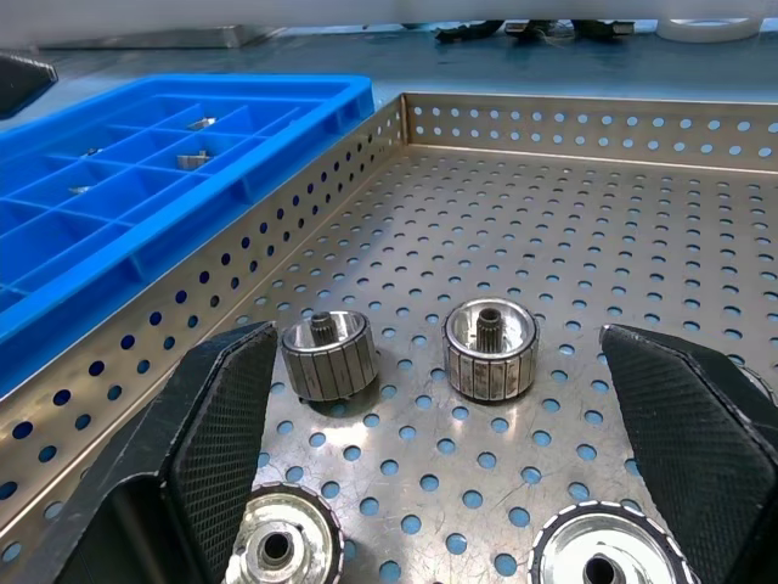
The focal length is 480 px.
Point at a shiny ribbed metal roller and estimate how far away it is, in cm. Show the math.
Position in the image: (328, 349)
Opposite edges: (286, 364), (374, 346)
Span in the image = √((374 − 286)² + (364 − 346)²) = 90 px
Actual span ≈ 3.5 cm
Depth = focal length × actual span ÷ span in the image = 480 × 3.5 ÷ 90 = 18.7 cm
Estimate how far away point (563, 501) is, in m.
0.152
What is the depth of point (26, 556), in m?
0.156
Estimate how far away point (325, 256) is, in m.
0.277
